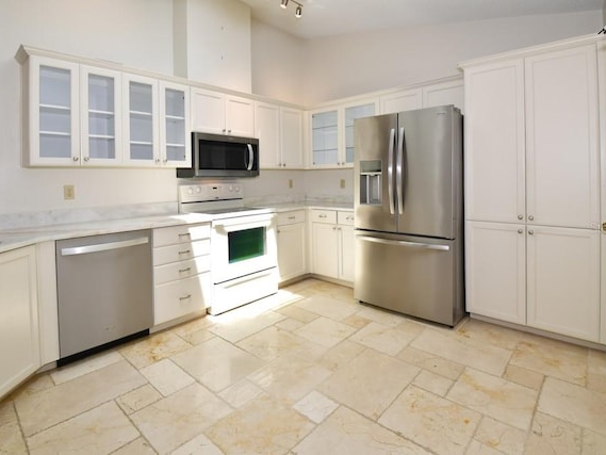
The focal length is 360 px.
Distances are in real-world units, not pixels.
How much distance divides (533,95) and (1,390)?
12.8ft

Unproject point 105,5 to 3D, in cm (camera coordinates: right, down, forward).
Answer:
(-169, -191, 310)

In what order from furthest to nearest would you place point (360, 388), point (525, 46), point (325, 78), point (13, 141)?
point (325, 78) → point (525, 46) → point (13, 141) → point (360, 388)

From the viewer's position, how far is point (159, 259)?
292cm

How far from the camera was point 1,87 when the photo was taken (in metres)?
2.61

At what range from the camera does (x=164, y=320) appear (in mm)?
2990

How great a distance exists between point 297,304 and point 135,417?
1.91m

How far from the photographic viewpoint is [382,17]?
3.83m

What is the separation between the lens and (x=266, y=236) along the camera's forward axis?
3.77 meters

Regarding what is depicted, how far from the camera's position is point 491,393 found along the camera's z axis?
2.05 metres

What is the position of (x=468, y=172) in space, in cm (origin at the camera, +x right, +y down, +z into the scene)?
(138, -46, 294)

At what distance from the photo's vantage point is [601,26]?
9.45 ft

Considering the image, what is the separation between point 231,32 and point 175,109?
4.01ft

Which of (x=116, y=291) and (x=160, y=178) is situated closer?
(x=116, y=291)

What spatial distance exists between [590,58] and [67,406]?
3.96m

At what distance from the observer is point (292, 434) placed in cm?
177

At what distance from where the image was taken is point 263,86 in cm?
457

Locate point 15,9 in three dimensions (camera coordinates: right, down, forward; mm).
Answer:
(-2108, -1603, 2664)

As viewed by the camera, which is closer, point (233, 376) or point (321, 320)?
point (233, 376)

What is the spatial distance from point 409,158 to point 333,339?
163cm

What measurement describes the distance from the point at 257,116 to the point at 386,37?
1811 millimetres

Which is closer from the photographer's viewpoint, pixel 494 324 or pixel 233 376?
pixel 233 376

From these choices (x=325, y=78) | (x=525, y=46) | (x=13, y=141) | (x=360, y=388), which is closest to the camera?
(x=360, y=388)
